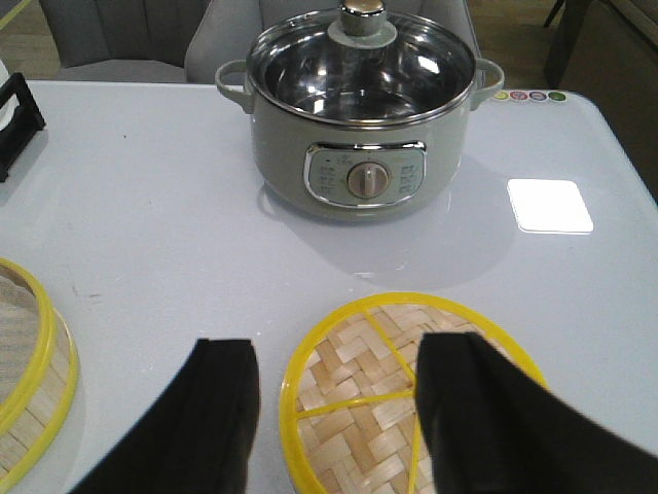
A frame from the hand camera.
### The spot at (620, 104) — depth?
It's 133.9 centimeters away.

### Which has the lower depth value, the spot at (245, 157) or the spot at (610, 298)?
The spot at (610, 298), by the look of it.

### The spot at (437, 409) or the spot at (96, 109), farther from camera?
The spot at (96, 109).

